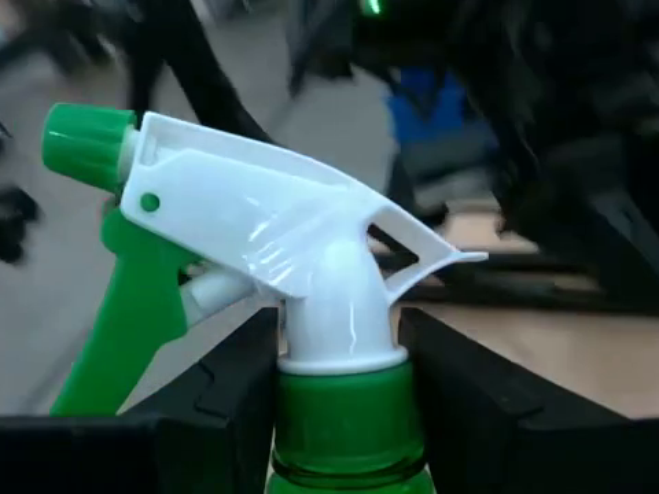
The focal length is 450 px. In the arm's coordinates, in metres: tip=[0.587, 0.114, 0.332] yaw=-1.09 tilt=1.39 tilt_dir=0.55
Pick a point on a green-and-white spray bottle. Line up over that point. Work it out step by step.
Green-and-white spray bottle: at (234, 203)
Going straight down, the gripper lands at: (336, 326)
Offset right in the picture ≈ -0.009 m
Offset up in the picture ≈ -0.002 m
Picture right, in the arm's axes = (cos(yaw), sin(yaw)) = (cos(-1.09), sin(-1.09)) = (0.462, -0.887)
Picture up, in the arm's axes = (-sin(yaw), cos(yaw)) = (0.887, 0.462)
Move = offset right × picture right + offset up × picture up = -0.009 × (0.462, -0.887) + (-0.002) × (0.887, 0.462) = (-0.006, 0.007) m
New position = tip + move = (0.587, 0.114) + (-0.006, 0.007) = (0.581, 0.121) m
Distance to move = √((-0.006)² + 0.007²) = 0.009 m
Lined up before the move (within 0.02 m)? 0.009 < 0.02, so yes
